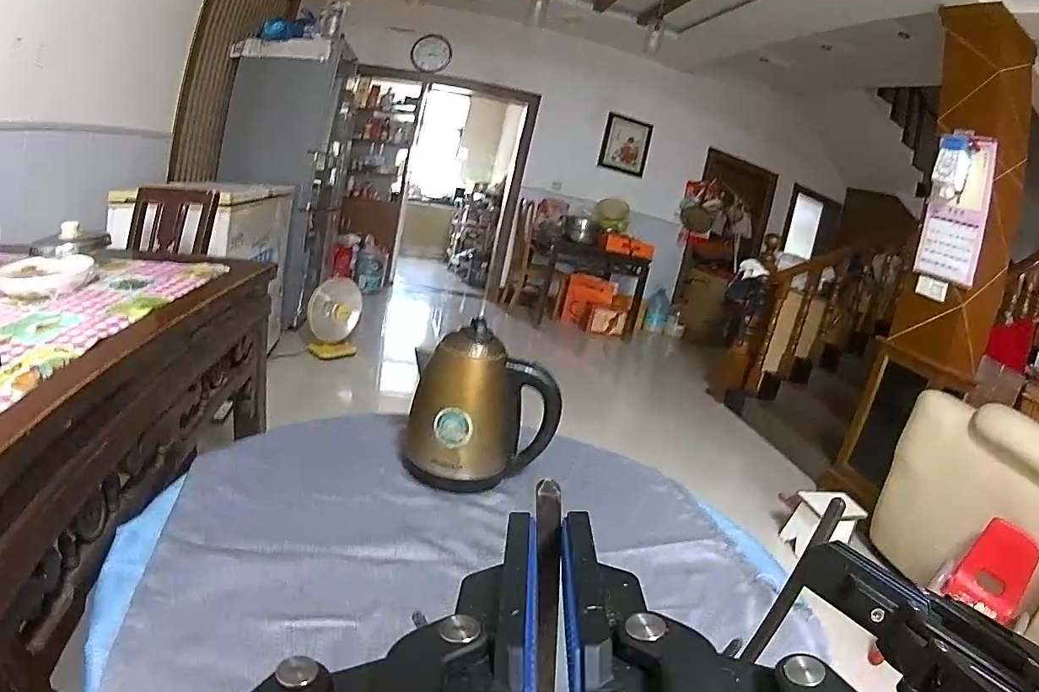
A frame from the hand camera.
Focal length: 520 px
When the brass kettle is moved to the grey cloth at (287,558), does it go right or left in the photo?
left

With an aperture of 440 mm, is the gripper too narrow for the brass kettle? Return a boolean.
false

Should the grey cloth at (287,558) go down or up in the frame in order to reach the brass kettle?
up

